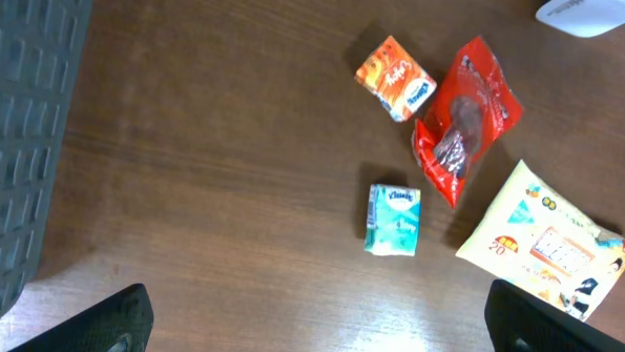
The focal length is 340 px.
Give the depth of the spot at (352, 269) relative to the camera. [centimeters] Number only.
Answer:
39.3
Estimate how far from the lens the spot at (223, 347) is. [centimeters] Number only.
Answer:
37.6
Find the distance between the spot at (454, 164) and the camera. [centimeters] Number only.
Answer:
35.5
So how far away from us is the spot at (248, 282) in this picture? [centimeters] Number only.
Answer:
37.4
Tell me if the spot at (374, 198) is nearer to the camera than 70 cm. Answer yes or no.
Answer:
Yes
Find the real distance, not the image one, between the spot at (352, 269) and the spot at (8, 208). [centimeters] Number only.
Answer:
31.8
